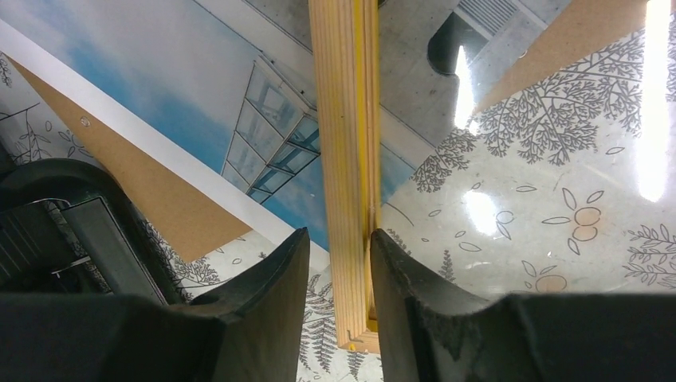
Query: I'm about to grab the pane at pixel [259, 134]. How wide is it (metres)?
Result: About 0.013 metres
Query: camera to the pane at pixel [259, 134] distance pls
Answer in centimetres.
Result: About 15.1 centimetres
